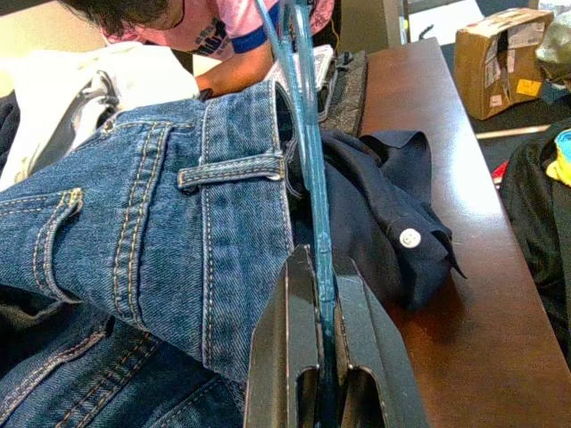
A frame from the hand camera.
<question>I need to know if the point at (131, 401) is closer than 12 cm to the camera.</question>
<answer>no</answer>
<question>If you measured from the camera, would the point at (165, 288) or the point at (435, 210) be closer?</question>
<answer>point at (165, 288)</answer>
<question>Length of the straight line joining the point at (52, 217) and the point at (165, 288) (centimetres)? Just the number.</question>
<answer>6.8</answer>
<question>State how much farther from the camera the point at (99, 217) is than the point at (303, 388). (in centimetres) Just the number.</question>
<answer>9.1</answer>
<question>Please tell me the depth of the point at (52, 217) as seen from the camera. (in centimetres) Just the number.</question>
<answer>16.1</answer>
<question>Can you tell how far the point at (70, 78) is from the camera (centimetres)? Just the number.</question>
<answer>32.6</answer>
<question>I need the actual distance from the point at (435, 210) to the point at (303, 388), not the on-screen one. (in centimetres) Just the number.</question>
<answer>26.9</answer>
